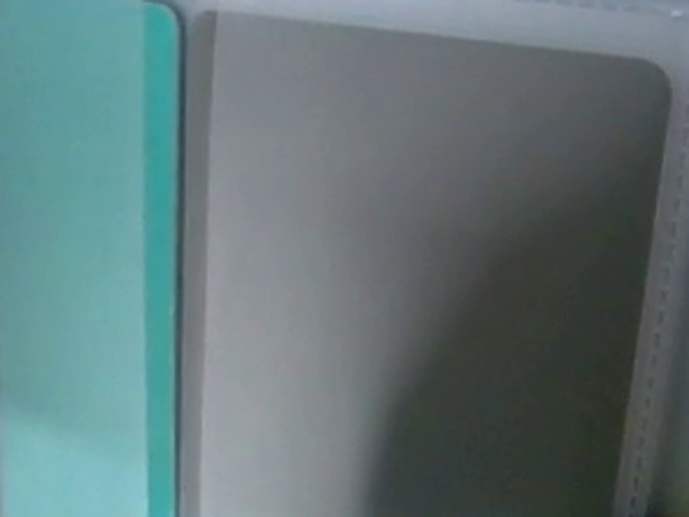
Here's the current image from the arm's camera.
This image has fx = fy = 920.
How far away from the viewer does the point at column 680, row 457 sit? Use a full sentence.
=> In this image, the depth of the point at column 680, row 457 is roughly 89mm.
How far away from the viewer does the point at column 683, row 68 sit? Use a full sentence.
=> In this image, the depth of the point at column 683, row 68 is roughly 81mm.
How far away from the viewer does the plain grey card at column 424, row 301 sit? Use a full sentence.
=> In this image, the depth of the plain grey card at column 424, row 301 is roughly 99mm.
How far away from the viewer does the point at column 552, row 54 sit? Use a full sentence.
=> In this image, the depth of the point at column 552, row 54 is roughly 86mm.
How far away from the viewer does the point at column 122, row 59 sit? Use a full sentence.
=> In this image, the depth of the point at column 122, row 59 is roughly 115mm.
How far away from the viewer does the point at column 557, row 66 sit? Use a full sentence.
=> In this image, the depth of the point at column 557, row 66 is roughly 86mm.
